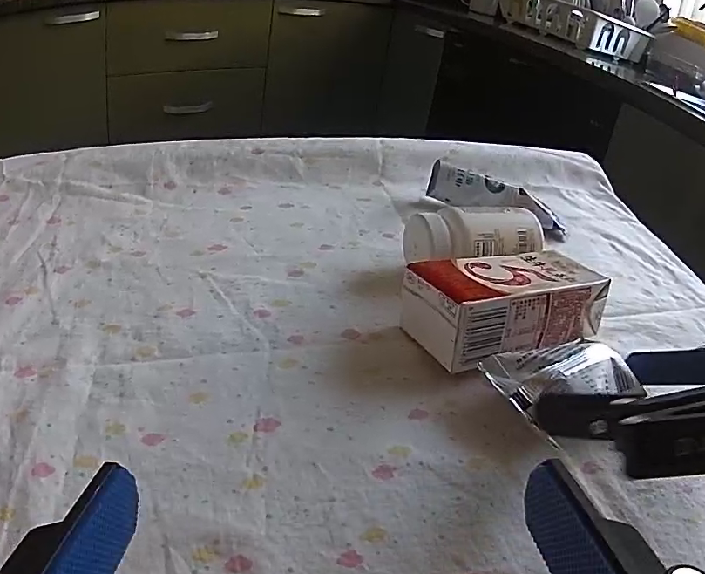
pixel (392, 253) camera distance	35.6 cm.
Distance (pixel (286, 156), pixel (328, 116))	131.7 cm.
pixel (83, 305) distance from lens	26.6 cm.
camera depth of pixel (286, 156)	41.5 cm.
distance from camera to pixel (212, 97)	145.2 cm.
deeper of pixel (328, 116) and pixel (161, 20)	Pixel (328, 116).
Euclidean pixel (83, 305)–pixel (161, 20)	129.2 cm.
